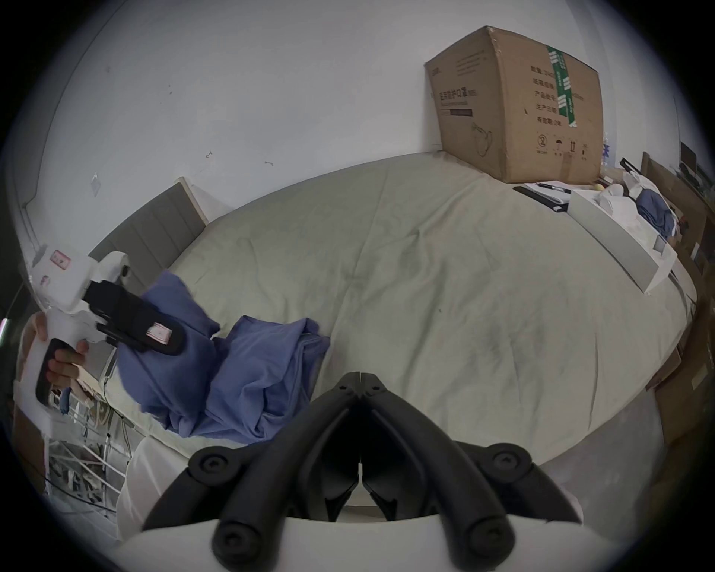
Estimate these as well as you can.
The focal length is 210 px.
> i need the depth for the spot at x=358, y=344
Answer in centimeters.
24.7 centimeters.
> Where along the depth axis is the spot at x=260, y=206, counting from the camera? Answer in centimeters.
89.8 centimeters.
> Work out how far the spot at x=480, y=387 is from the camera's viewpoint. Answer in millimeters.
172 millimeters.
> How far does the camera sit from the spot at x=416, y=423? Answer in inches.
2.4 inches.
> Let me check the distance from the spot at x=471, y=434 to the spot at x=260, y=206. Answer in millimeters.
1075 millimeters.
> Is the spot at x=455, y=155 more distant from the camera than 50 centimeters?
Yes.
